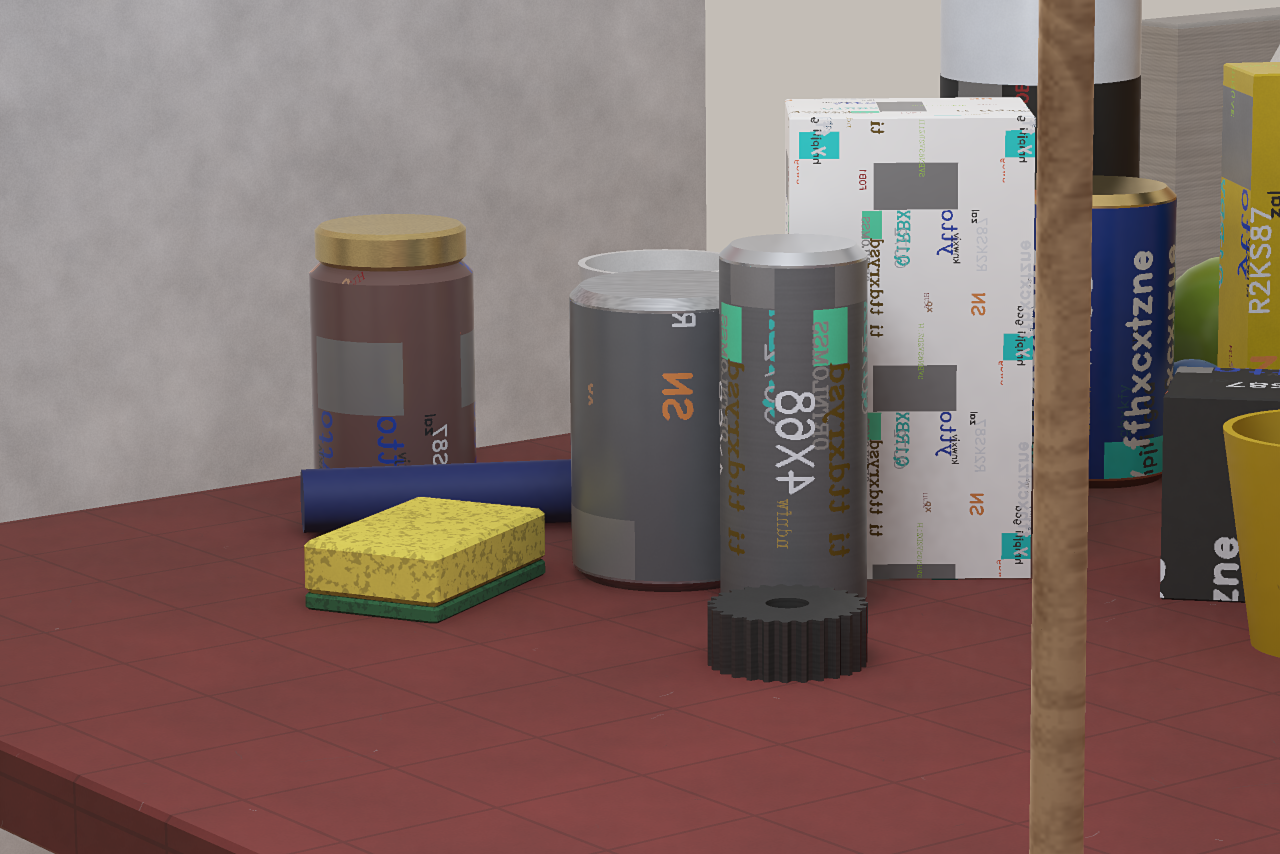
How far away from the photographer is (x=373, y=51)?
2.043 metres

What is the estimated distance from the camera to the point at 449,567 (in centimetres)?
145.0

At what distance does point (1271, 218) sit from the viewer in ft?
5.051

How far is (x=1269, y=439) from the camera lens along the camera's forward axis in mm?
1421

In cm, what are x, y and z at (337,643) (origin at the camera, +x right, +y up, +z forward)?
(-10.7, -7.6, 142.0)

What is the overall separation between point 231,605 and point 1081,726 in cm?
57.6

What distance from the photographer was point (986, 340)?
1.487 m

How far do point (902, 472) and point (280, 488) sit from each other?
30.4cm

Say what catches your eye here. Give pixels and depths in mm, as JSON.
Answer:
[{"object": "jar", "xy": [392, 342], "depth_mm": 1635}, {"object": "can", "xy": [646, 430], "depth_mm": 1476}]

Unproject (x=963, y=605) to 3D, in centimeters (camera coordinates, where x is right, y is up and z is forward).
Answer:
(11.8, -6.5, 146.7)

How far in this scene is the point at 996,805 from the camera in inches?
48.03

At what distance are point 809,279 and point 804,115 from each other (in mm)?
88

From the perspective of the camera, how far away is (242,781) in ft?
4.107

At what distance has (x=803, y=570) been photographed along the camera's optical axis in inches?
56.50

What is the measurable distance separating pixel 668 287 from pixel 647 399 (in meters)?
0.047

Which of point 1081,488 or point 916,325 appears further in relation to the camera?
point 916,325

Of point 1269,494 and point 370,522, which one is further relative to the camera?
point 370,522
